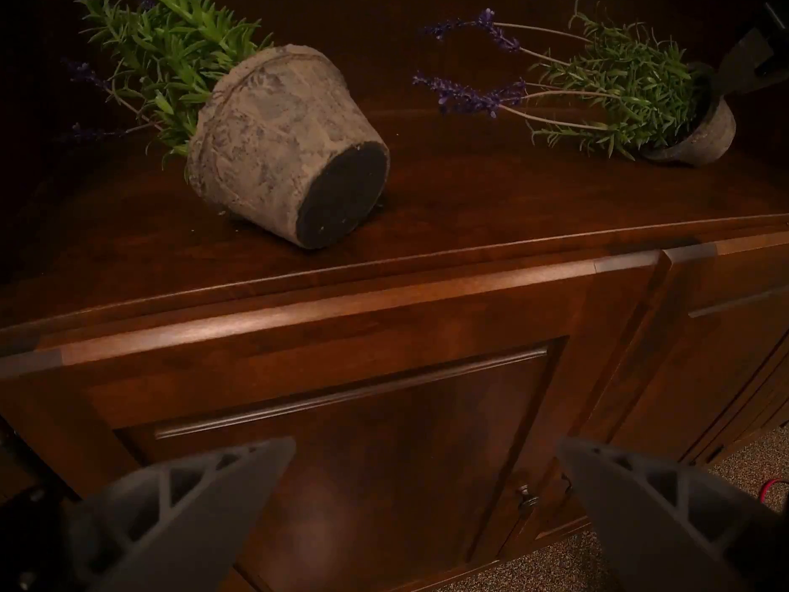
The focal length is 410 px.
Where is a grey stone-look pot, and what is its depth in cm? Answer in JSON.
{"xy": [283, 149], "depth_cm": 16.8}
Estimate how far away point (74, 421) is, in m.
0.190
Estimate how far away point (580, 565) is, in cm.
80.3
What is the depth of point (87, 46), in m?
0.279
